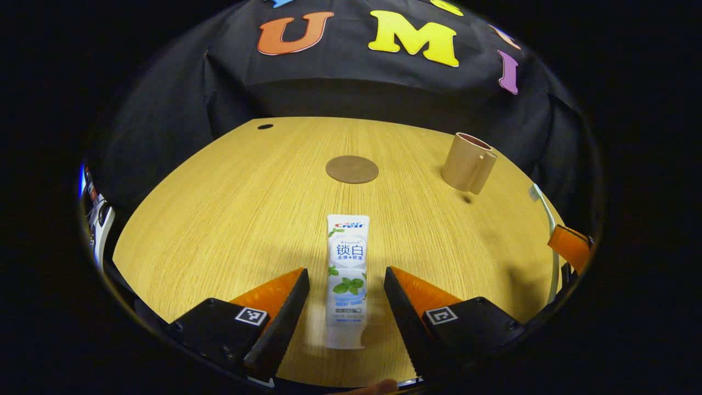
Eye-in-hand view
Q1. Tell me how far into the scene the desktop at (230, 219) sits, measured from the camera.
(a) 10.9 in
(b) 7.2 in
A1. (b)

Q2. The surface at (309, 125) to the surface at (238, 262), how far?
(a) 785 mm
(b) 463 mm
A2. (b)

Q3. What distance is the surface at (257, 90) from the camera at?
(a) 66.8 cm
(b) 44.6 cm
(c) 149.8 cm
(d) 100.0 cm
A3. (b)

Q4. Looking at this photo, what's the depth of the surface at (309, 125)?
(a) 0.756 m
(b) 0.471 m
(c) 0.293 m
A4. (b)

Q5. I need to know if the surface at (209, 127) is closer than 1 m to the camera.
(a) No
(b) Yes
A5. (b)

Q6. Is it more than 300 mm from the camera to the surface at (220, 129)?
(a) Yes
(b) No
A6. (a)

